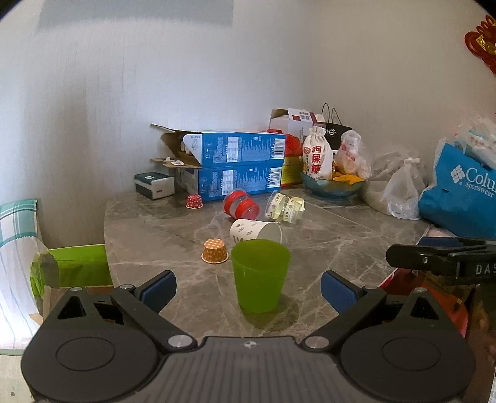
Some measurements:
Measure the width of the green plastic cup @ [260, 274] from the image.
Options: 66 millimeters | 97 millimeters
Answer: 66 millimeters
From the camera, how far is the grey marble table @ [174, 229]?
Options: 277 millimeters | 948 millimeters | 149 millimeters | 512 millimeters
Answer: 512 millimeters
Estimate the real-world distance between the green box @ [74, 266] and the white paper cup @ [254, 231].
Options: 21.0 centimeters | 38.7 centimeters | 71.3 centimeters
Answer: 38.7 centimeters
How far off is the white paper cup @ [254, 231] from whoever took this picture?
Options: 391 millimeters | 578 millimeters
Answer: 391 millimeters
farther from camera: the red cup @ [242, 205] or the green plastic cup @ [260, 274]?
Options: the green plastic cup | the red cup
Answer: the red cup
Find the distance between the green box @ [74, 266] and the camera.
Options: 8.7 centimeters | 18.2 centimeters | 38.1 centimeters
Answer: 38.1 centimeters
